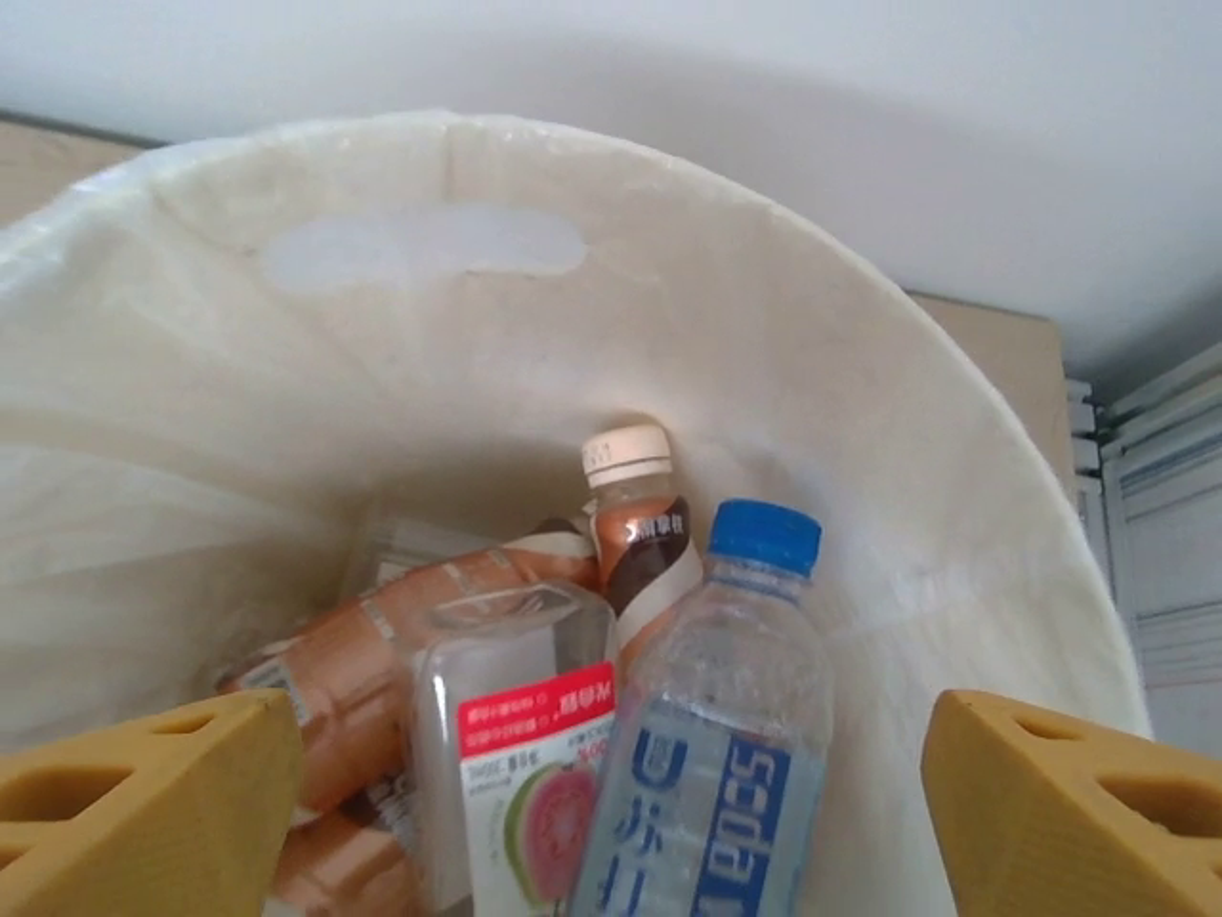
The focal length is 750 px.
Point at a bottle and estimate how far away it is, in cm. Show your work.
Pixel: (711, 782)
Edge pixels: (624, 698), (828, 748)
Size in pixels = √((828 - 624)² + (748 - 698)²) = 210 px
Physical size ≈ 5.5 cm
Distance = focal length · physical size / size in pixels = 750 · 5.5 / 210 = 19.6 cm
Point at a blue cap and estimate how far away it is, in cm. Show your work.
Pixel: (753, 530)
Edge pixels: (715, 523), (817, 546)
Size in pixels = √((817 - 715)² + (546 - 523)²) = 105 px
Physical size ≈ 3.1 cm
Distance = focal length · physical size / size in pixels = 750 · 3.1 / 105 = 22.1 cm
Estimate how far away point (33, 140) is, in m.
0.51
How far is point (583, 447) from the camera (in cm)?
29.5
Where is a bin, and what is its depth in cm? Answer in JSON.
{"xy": [270, 325], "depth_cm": 21.2}
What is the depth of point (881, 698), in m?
0.22
